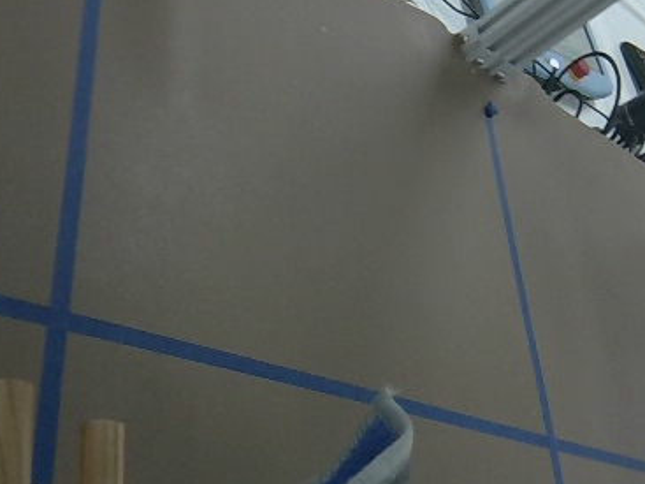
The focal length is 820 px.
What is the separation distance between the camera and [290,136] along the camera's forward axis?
0.576m

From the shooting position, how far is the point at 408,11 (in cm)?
76.6

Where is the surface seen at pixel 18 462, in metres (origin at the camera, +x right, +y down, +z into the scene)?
(-0.083, 0.060, 0.224)

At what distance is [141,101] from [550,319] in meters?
0.401

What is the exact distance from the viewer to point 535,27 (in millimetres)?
763

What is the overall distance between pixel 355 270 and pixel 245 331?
0.115 meters

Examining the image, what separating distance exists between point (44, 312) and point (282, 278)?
0.520 ft

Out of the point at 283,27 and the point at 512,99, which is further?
the point at 512,99

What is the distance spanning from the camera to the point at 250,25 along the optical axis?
23.62 inches

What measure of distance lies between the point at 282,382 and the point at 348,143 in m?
0.217

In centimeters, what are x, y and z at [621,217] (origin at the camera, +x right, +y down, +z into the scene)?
(32.9, -2.7, 89.5)

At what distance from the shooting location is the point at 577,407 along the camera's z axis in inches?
26.51

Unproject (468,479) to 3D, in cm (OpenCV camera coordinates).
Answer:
(9.8, 16.0, 54.5)

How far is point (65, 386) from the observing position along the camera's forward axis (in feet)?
1.274

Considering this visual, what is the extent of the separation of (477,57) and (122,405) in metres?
0.529

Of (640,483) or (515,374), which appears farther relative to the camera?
(640,483)

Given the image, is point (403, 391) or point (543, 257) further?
point (543, 257)

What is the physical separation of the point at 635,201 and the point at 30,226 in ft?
2.409

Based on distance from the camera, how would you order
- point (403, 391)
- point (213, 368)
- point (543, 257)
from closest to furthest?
1. point (213, 368)
2. point (403, 391)
3. point (543, 257)

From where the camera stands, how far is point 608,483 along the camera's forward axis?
25.89 inches

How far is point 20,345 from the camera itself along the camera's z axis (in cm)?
38.2

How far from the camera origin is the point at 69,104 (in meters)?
0.461

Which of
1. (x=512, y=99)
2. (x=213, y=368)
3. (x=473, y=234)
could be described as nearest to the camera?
(x=213, y=368)
